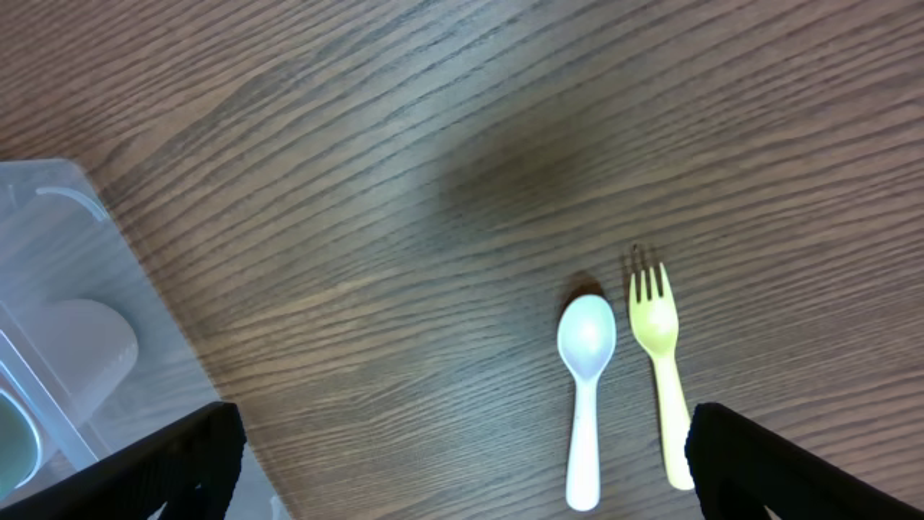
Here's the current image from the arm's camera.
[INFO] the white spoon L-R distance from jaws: Right by 0.071 meters.
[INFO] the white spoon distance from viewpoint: 0.258 meters.
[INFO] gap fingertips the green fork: 0.195 meters.
